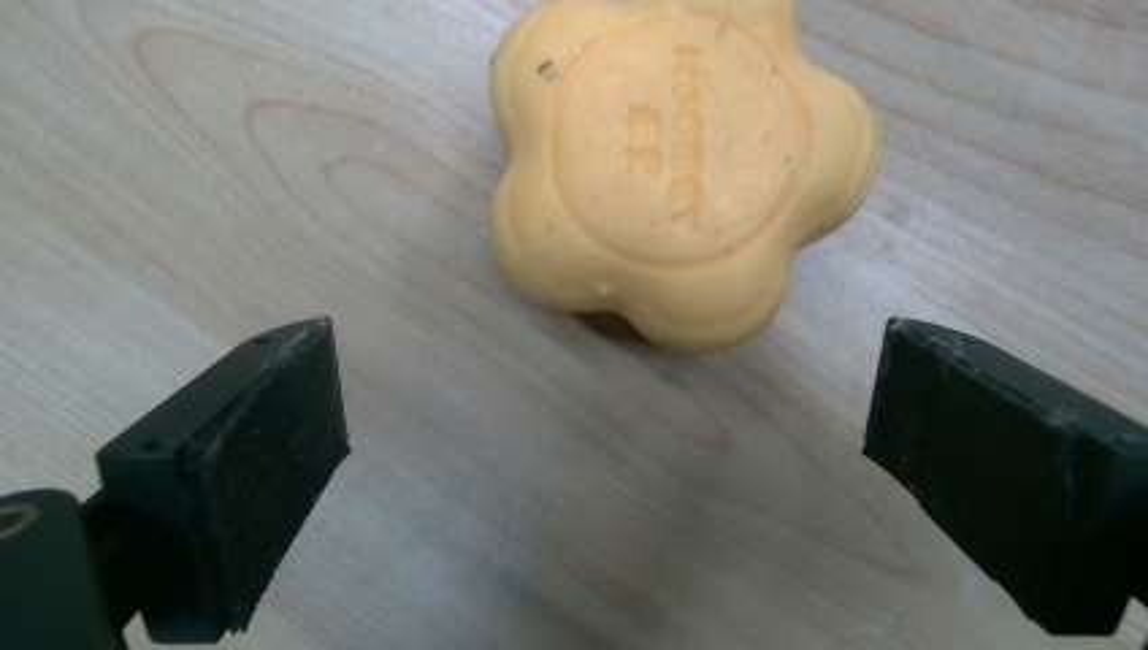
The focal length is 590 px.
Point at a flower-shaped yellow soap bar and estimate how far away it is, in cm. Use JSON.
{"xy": [694, 144], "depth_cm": 8.6}
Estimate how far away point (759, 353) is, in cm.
12.3
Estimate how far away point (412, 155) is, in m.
0.126
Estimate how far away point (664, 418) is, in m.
0.125
